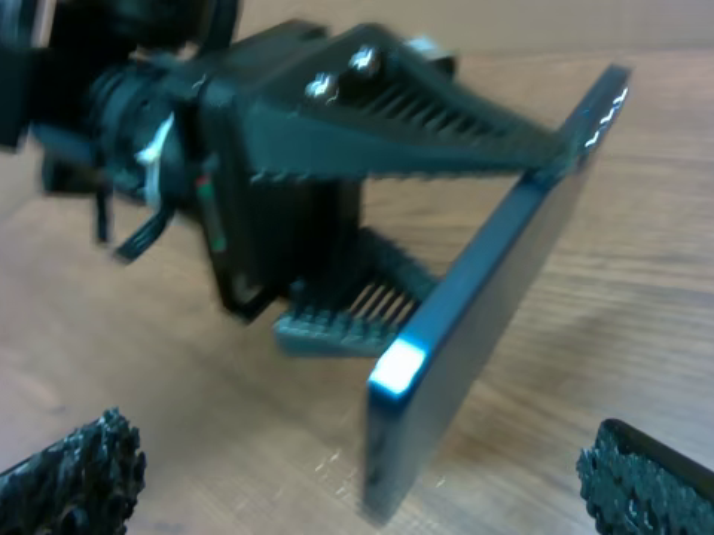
- true distance point [326, 311] to point [51, 306]: 457 millimeters.
- point [606, 321] depth (from camera): 277 millimeters.
- farther item, point [632, 205] vs point [561, 165]: Point [632, 205].
- depth reading for point [51, 306]: 518 millimeters.
- range point [632, 205] to point [606, 321]: 100 millimeters.
- point [222, 434] depth: 323 millimeters.
- distance camera to point [148, 256]: 517 millimeters.
- point [326, 311] z distance from camera: 186 millimeters.
